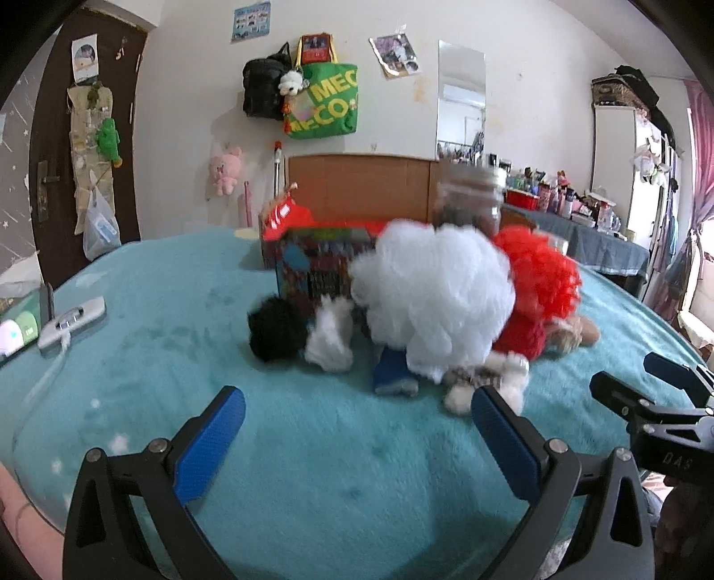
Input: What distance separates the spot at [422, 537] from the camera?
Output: Roughly 3.0 inches.
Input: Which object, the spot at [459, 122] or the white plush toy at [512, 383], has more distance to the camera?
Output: The spot at [459, 122].
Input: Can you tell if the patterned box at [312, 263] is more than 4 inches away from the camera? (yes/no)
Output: Yes.
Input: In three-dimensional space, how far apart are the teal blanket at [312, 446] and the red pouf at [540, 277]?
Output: Roughly 6.4 inches.
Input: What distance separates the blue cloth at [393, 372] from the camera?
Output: Roughly 5.8 inches.
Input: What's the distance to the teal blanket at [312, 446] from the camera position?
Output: Roughly 4.5 inches.
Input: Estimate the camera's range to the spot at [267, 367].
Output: Roughly 6.3 inches.
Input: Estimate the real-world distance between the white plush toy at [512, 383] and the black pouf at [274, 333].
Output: Roughly 5.4 inches.
